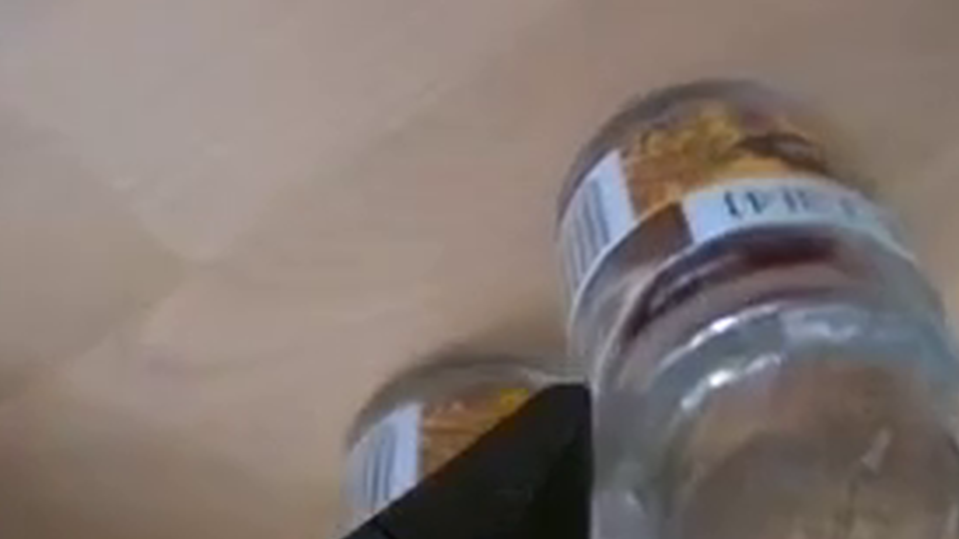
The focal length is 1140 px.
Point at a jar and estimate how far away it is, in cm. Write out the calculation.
Location: (775, 369)
Edge pixels: (598, 391), (946, 328)
Apparent span = sqrt((946 - 598)^2 + (391 - 328)^2) = 354 px
Actual span ≈ 3.3 cm
Depth = focal length * actual span / apparent span = 1140 * 3.3 / 354 = 10.6 cm
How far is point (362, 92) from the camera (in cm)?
13.5
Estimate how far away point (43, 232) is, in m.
0.138
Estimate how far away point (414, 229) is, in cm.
14.6
